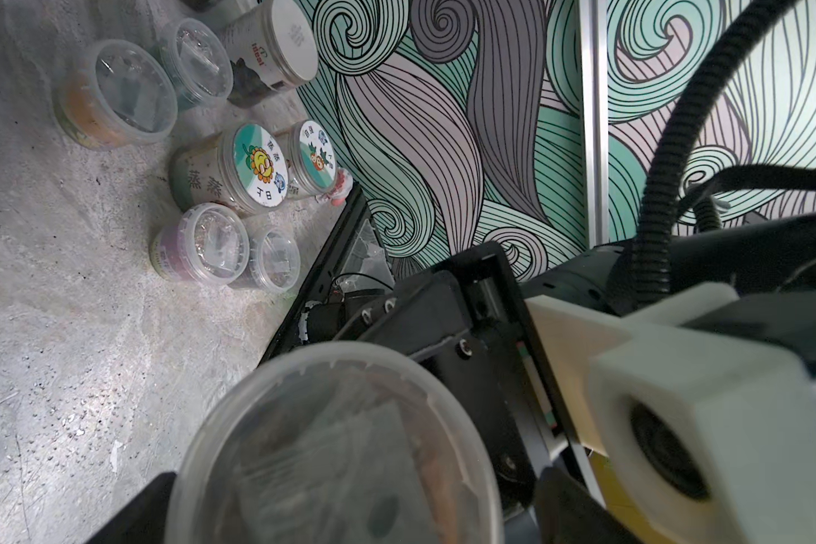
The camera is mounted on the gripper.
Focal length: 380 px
In the real world, how long is the cartoon-lidded jar seen at (233, 170)? Give it in m. Answer in a sentence.
=> In the real world, the longest dimension of the cartoon-lidded jar seen at (233, 170) is about 0.114 m.
